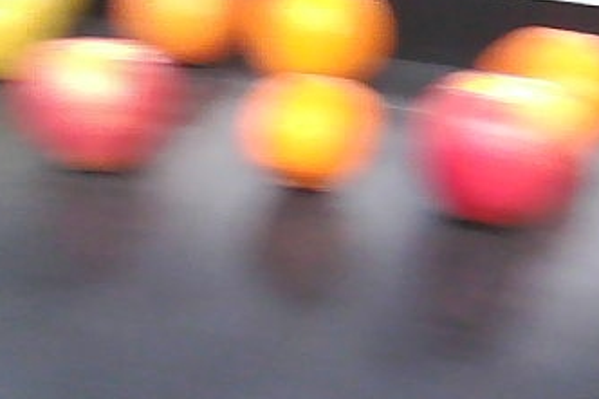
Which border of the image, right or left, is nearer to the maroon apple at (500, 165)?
right
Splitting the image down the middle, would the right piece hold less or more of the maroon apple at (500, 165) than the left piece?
more
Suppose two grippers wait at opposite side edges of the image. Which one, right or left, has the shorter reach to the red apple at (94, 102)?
left
